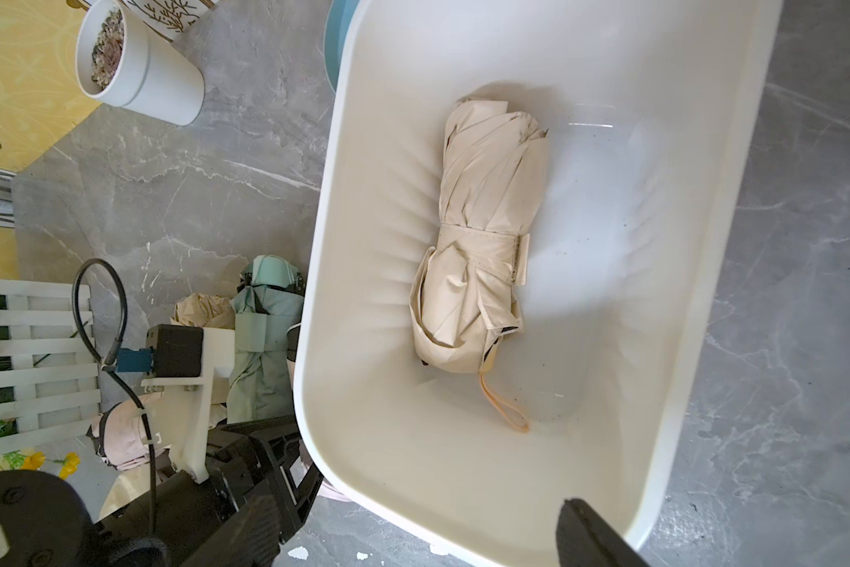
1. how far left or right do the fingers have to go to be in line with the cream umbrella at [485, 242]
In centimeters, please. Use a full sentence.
The lateral move that lines the hand up with the cream umbrella at [485, 242] is 4.8 centimeters right.
